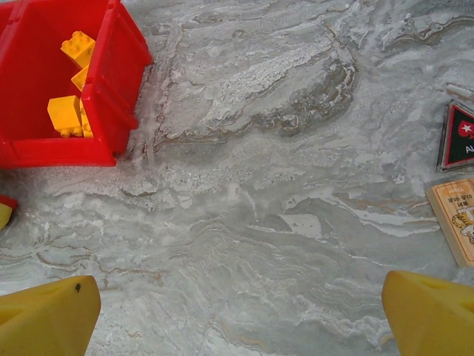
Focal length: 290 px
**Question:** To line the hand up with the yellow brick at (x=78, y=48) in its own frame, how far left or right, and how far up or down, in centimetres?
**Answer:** 18.0 centimetres left, 6.7 centimetres up

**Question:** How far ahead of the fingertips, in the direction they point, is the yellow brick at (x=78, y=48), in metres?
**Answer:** 0.285 metres

